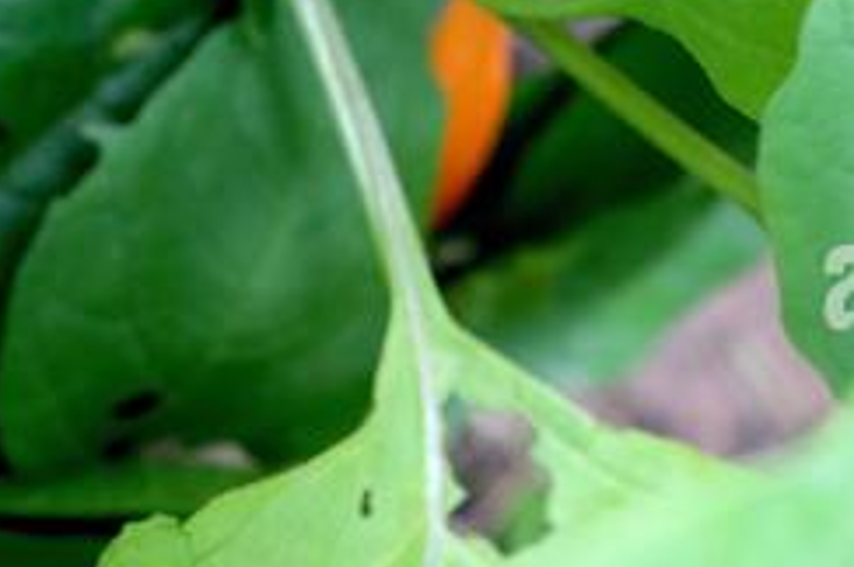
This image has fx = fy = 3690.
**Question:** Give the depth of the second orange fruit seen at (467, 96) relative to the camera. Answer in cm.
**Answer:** Roughly 40.7 cm.

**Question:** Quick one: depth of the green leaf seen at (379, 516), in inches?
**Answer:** Roughly 12.0 in.

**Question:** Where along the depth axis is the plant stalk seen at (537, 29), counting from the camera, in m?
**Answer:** Roughly 0.336 m.

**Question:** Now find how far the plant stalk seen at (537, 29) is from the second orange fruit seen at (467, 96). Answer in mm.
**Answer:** Roughly 71 mm.

